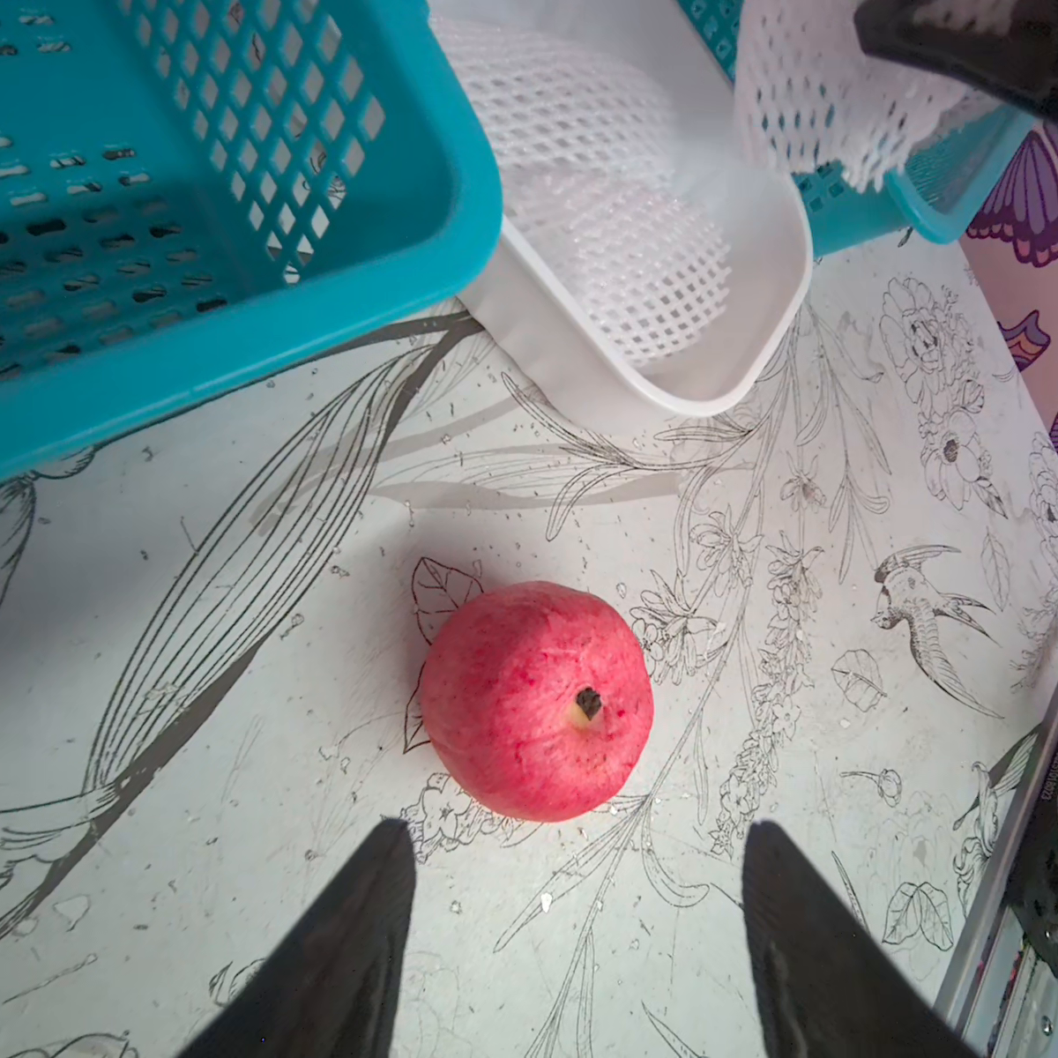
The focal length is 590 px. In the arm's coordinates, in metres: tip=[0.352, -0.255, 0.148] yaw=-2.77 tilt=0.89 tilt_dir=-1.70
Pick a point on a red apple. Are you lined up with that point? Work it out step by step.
Red apple: at (532, 689)
Going straight down, the gripper lands at: (387, 772)
Error right in the picture ≈ 0.022 m
Error up in the picture ≈ 0.026 m
Picture right, in the arm's axes = (cos(yaw), sin(yaw)) = (cos(-2.77), sin(-2.77)) = (-0.932, -0.363)
Picture up, in the arm's axes = (-sin(yaw), cos(yaw)) = (0.363, -0.932)
Move = error right × picture right + error up × picture up = 0.022 × (-0.932, -0.363) + 0.026 × (0.363, -0.932) = (-0.011, -0.032) m
Target = tip + move = (0.352, -0.255) + (-0.011, -0.032) = (0.341, -0.287) m
Length of the move = √((-0.011)² + (-0.032)²) = 0.034 m
Lined up (within 0.02 m)? 0.034 ≥ 0.02, so no
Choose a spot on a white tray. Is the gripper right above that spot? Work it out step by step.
White tray: at (515, 299)
Going straight down, the gripper lands at: (387, 772)
Error right in the picture ≈ 0.022 m
Error up in the picture ≈ 0.159 m
Picture right, in the arm's axes = (cos(yaw), sin(yaw)) = (cos(-2.77), sin(-2.77)) = (-0.932, -0.363)
Picture up, in the arm's axes = (-sin(yaw), cos(yaw)) = (0.363, -0.932)
Move = error right × picture right + error up × picture up = 0.022 × (-0.932, -0.363) + 0.159 × (0.363, -0.932) = (0.037, -0.156) m
Target = tip + move = (0.352, -0.255) + (0.037, -0.156) = (0.389, -0.411) m
Length of the move = √(0.037² + (-0.156)²) = 0.160 m
Lined up (within 0.02 m)? 0.160 ≥ 0.02, so no
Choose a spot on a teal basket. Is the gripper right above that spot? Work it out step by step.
Teal basket: at (121, 200)
Going straight down, the gripper lands at: (387, 772)
Error right in the picture ≈ -0.104 m
Error up in the picture ≈ 0.171 m
Picture right, in the arm's axes = (cos(yaw), sin(yaw)) = (cos(-2.77), sin(-2.77)) = (-0.932, -0.363)
Picture up, in the arm's axes = (-sin(yaw), cos(yaw)) = (0.363, -0.932)
Move = error right × picture right + error up × picture up = -0.104 × (-0.932, -0.363) + 0.171 × (0.363, -0.932) = (0.159, -0.122) m
Target = tip + move = (0.352, -0.255) + (0.159, -0.122) = (0.511, -0.377) m
Length of the move = √(0.159² + (-0.122)²) = 0.200 m
Lined up (within 0.02 m)? 0.200 ≥ 0.02, so no
